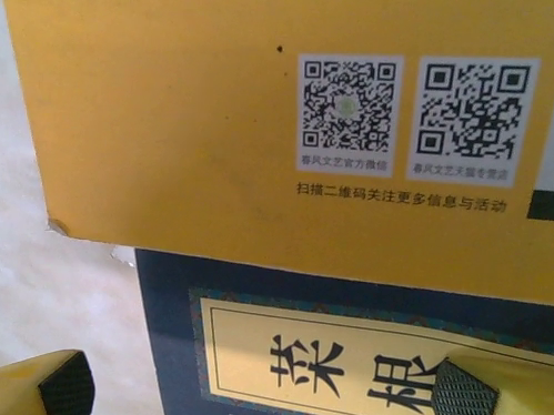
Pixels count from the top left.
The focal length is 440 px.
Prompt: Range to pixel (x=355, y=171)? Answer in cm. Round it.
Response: 6 cm

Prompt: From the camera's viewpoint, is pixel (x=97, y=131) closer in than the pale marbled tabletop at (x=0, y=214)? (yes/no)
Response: yes

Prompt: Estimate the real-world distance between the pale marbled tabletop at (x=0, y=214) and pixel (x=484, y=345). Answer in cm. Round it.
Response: 12 cm

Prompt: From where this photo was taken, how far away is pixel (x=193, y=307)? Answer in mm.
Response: 101 mm

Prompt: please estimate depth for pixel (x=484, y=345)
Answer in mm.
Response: 85 mm

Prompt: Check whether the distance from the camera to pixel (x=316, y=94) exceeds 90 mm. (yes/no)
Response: no

